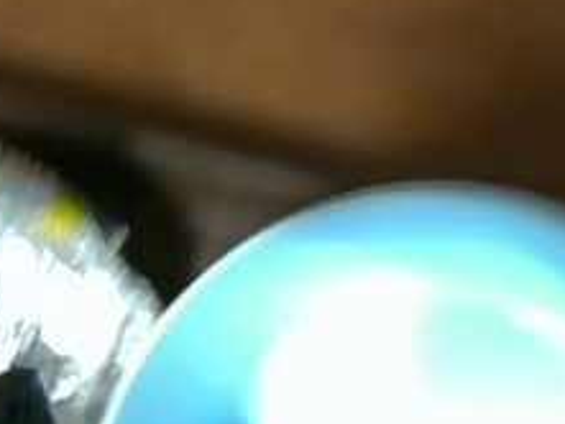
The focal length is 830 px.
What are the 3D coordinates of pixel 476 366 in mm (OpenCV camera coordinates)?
(41, 32, 173)

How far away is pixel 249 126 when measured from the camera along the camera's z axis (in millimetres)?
208

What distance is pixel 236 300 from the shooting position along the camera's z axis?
0.538 ft

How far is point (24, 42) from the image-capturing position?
0.22 metres

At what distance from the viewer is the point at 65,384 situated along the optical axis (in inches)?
7.30

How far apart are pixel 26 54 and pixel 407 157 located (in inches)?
4.04

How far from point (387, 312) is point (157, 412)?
1.91 inches

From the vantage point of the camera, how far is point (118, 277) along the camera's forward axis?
18.7 cm

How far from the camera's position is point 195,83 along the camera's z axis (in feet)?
0.70

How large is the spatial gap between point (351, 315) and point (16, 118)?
104 millimetres

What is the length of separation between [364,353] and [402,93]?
2.55 inches

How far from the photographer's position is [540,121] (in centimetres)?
19.3

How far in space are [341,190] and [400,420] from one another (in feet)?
0.18

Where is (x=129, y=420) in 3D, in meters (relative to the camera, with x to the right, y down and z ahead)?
(-0.026, 0.037, 0.158)

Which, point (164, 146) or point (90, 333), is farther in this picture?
point (164, 146)

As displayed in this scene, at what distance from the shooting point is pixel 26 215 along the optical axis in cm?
18.3

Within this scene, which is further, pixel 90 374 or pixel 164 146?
pixel 164 146

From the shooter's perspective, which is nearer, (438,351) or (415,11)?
(438,351)

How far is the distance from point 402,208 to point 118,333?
0.07 metres

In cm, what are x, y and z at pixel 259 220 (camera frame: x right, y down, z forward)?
(-0.5, 0.2, 20.4)

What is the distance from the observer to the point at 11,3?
0.23 metres
